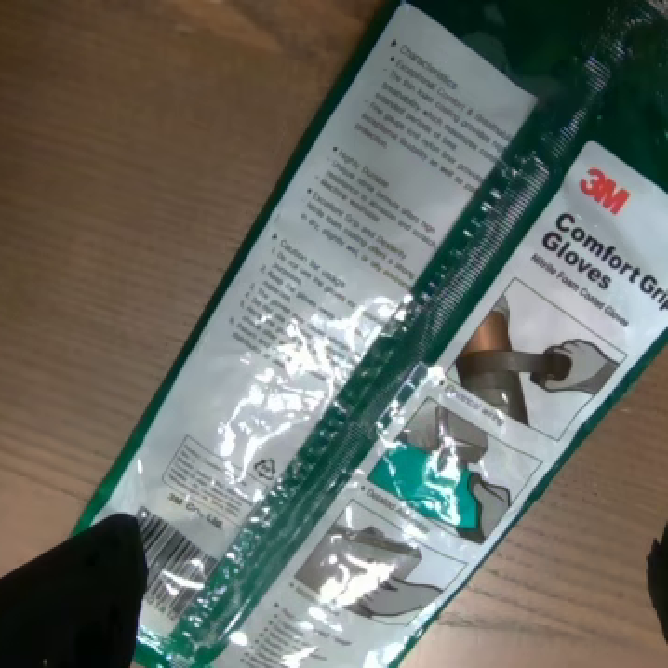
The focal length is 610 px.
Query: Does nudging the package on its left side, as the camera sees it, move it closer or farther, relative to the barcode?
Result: farther
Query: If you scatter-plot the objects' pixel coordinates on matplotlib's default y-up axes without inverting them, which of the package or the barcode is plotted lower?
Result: the package
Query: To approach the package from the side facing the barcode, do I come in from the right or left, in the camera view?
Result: left
